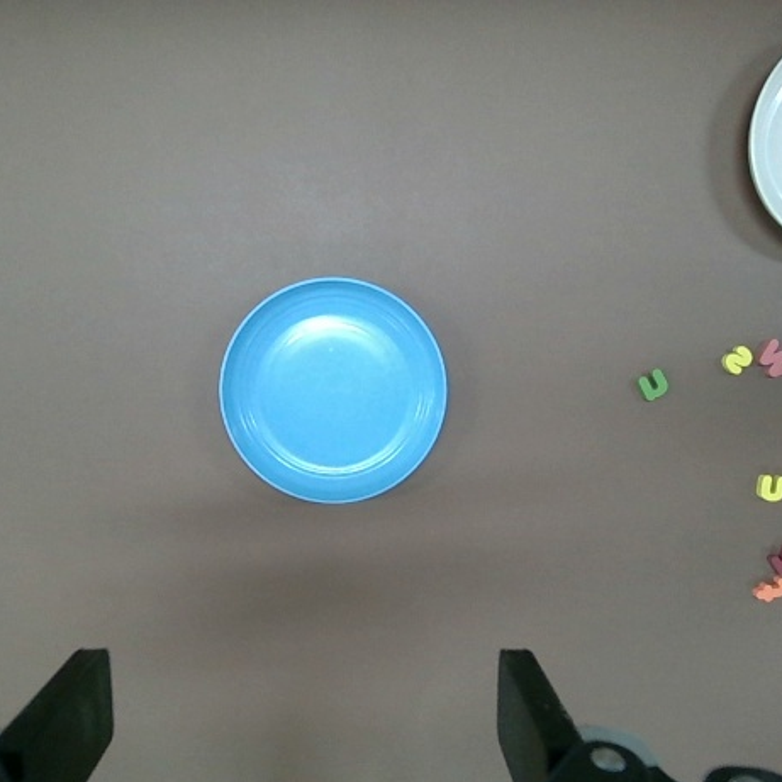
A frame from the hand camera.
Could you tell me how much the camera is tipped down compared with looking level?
roughly 83 deg

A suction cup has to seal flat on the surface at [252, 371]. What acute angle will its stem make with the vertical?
roughly 22 deg

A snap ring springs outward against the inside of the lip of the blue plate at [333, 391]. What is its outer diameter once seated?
roughly 7.3 in

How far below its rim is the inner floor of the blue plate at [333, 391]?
roughly 0.7 in

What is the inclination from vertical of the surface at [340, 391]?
roughly 90 deg

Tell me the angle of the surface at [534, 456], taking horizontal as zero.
roughly 0 deg

